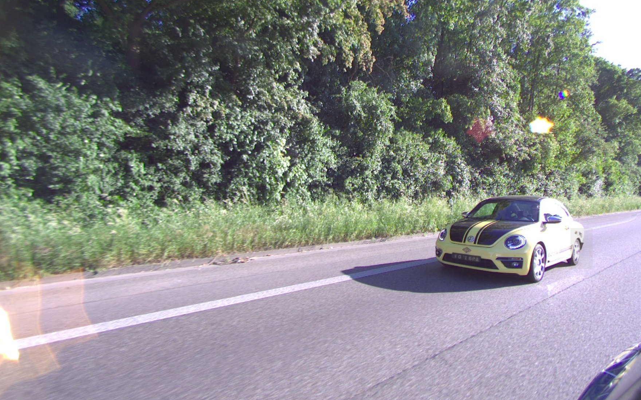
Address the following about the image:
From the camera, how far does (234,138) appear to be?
11552 millimetres

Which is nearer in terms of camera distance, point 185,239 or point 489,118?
point 185,239

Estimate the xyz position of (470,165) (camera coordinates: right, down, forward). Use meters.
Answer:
(8.43, -1.84, 20.30)

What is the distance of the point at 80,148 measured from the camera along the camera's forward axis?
9079mm

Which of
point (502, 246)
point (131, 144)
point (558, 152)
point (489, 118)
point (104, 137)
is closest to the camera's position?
point (502, 246)

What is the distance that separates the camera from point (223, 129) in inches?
456

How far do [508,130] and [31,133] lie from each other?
23.9 m

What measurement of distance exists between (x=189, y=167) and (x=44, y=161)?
11.4 feet

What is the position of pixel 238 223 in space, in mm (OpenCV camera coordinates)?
(-2015, 547, 8891)

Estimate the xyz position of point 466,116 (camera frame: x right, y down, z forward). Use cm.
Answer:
(962, -530, 2371)

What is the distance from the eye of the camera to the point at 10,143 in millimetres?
7988

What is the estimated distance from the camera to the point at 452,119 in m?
23.4

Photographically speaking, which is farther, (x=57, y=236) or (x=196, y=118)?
(x=196, y=118)

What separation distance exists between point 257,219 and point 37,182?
5427 millimetres

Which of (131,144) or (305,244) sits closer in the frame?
(305,244)

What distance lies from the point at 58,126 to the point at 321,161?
8.87 metres

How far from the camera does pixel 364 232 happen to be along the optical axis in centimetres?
1125

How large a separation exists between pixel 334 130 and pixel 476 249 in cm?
954

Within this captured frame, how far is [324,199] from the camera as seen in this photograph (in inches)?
571

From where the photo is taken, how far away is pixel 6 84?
833 cm

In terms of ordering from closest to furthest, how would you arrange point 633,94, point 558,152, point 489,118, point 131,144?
point 131,144 → point 489,118 → point 558,152 → point 633,94

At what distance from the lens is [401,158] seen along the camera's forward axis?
1702cm

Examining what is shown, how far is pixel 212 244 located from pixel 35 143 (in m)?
5.00
